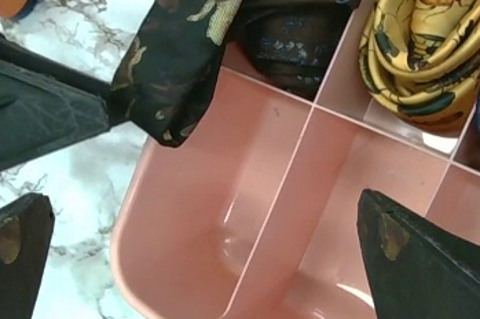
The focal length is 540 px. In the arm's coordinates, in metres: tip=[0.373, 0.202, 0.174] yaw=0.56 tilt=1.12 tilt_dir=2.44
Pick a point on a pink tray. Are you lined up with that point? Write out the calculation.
Pink tray: pixel (222, 256)
Spot straight below the gripper: (367, 209)
Offset right in the image ~ -0.082 m
Offset up in the image ~ -0.025 m
Image right, in the arm's axes = (cos(yaw), sin(yaw)) = (cos(0.56), sin(0.56)) = (0.847, 0.531)
Image up, in the arm's axes = (-sin(yaw), cos(yaw)) = (-0.531, 0.847)
Move = offset right * image right + offset up * image up = -0.082 * (0.847, 0.531) + (-0.025) * (-0.531, 0.847) = (-0.056, -0.065) m
Goal = tip + move = (0.373, 0.202) + (-0.056, -0.065) = (0.317, 0.137) m
Length of the move = sqrt((-0.056)**2 + (-0.065)**2) = 0.086 m
Lined up (within 0.02 m)? 0.086 >= 0.02, so no
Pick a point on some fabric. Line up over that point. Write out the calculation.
Fabric: pixel (447, 2)
Spot straight below the gripper: (367, 209)
Offset right in the image ~ 0.056 m
Offset up in the image ~ 0.077 m
Image right, in the arm's axes = (cos(yaw), sin(yaw)) = (cos(0.56), sin(0.56)) = (0.847, 0.531)
Image up, in the arm's axes = (-sin(yaw), cos(yaw)) = (-0.531, 0.847)
Move = offset right * image right + offset up * image up = 0.056 * (0.847, 0.531) + 0.077 * (-0.531, 0.847) = (0.007, 0.095) m
Goal = tip + move = (0.373, 0.202) + (0.007, 0.095) = (0.380, 0.297) m
Length of the move = sqrt(0.007**2 + 0.095**2) = 0.095 m
Lined up already (within 0.02 m)? 0.095 >= 0.02, so no
